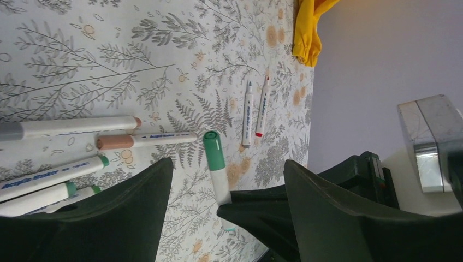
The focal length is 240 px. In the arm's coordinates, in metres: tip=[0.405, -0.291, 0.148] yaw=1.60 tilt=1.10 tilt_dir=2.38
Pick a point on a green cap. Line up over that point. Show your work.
Green cap: at (211, 139)
Where the gripper would land: (120, 137)
Offset right in the image ≈ 0.006 m
Offset up in the image ≈ 0.012 m
Image right, in the arm's axes = (cos(yaw), sin(yaw)) = (cos(1.60), sin(1.60)) = (-0.029, 1.000)
Image up, in the arm's axes = (-sin(yaw), cos(yaw)) = (-1.000, -0.029)
Move = offset right × image right + offset up × image up = 0.006 × (-0.029, 1.000) + 0.012 × (-1.000, -0.029) = (-0.012, 0.006) m
New position = tip + move = (0.405, -0.291) + (-0.012, 0.006) = (0.393, -0.285) m
Length of the move = √((-0.012)² + 0.006²) = 0.013 m
Already lined up (within 0.02 m)? 0.013 < 0.02, so yes
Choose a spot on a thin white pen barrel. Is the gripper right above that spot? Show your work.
Thin white pen barrel: at (65, 126)
Where the gripper would land: (120, 137)
Offset right in the image ≈ -0.044 m
Offset up in the image ≈ 0.016 m
Image right, in the arm's axes = (cos(yaw), sin(yaw)) = (cos(1.60), sin(1.60)) = (-0.029, 1.000)
Image up, in the arm's axes = (-sin(yaw), cos(yaw)) = (-1.000, -0.029)
Move = offset right × image right + offset up × image up = -0.044 × (-0.029, 1.000) + 0.016 × (-1.000, -0.029) = (-0.015, -0.044) m
New position = tip + move = (0.405, -0.291) + (-0.015, -0.044) = (0.390, -0.335) m
Length of the move = √((-0.015)² + (-0.044)²) = 0.046 m
Lined up (within 0.02 m)? 0.046 ≥ 0.02, so no
